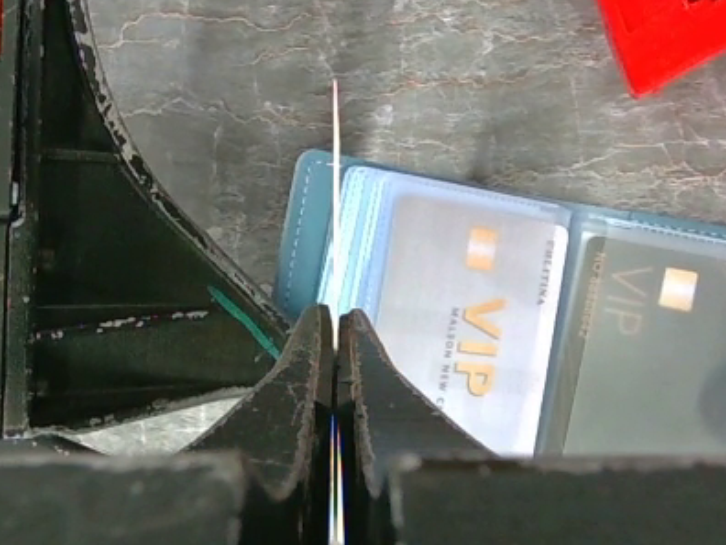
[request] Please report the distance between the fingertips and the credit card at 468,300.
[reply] Looks like 68 mm.
